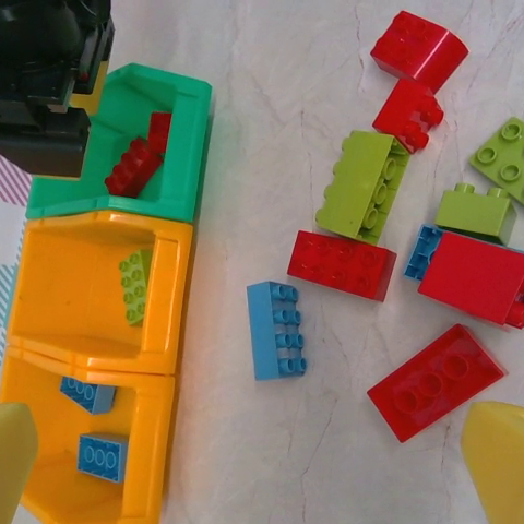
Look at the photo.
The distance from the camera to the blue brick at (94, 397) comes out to 39.2 cm.
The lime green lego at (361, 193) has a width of 4.2 cm.
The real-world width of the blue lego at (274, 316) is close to 3.4 cm.
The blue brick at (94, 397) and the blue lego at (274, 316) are 21.3 cm apart.
